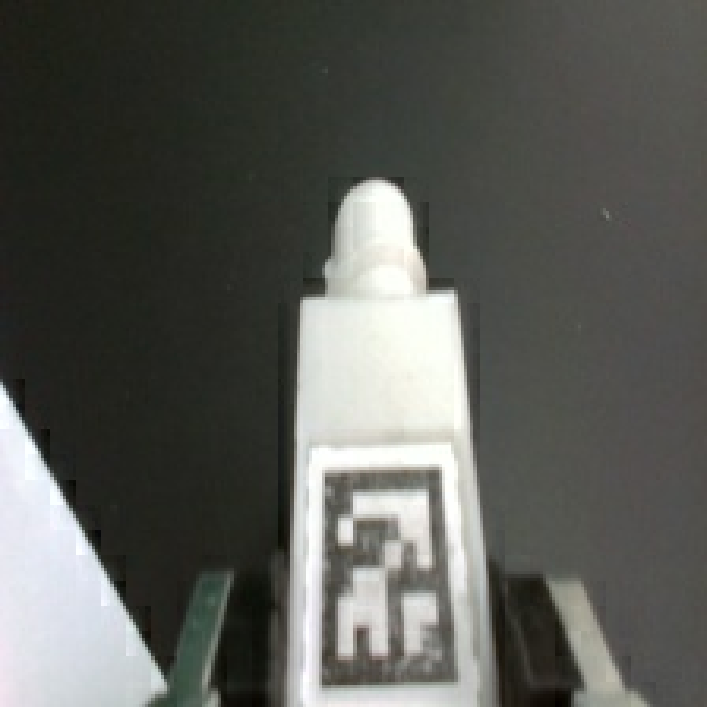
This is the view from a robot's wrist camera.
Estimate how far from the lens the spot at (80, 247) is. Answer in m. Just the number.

0.145

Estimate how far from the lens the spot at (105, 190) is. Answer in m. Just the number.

0.154

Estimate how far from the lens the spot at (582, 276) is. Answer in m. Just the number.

0.136

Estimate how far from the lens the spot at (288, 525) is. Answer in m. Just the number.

0.111

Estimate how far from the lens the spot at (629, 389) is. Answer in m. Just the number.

0.123

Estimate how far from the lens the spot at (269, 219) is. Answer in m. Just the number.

0.147

